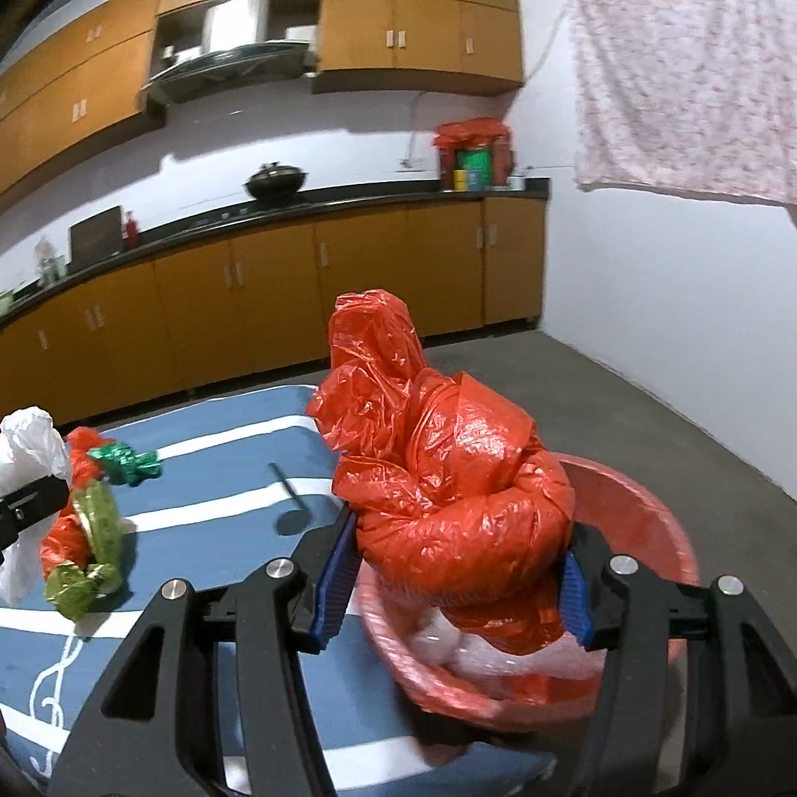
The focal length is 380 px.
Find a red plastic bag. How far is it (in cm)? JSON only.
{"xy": [461, 502], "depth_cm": 8.8}
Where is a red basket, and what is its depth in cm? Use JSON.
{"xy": [639, 526], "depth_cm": 32.4}
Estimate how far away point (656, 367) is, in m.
1.39
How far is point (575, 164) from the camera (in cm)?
142.3
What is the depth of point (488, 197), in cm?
162.4
